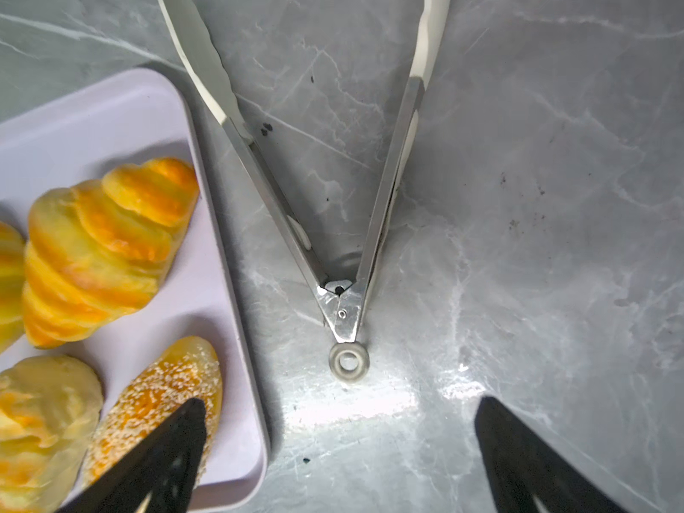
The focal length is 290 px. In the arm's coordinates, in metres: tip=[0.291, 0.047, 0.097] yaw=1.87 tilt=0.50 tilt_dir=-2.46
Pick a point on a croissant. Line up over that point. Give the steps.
Croissant: pixel (107, 228)
Spot straight below the gripper: (361, 339)
Error right in the picture ≈ -0.133 m
Error up in the picture ≈ 0.060 m
Picture right, in the arm's axes = (cos(yaw), sin(yaw)) = (cos(1.87), sin(1.87)) = (-0.295, 0.956)
Picture up, in the arm's axes = (-sin(yaw), cos(yaw)) = (-0.956, -0.295)
Move = error right × picture right + error up × picture up = -0.133 × (-0.295, 0.956) + 0.060 × (-0.956, -0.295) = (-0.018, -0.145) m
Target = tip + move = (0.291, 0.047) + (-0.018, -0.145) = (0.273, -0.098) m
Distance to move = √((-0.018)² + (-0.145)²) = 0.146 m
Lined up to begin with (within 0.02 m)? 0.146 ≥ 0.02, so no
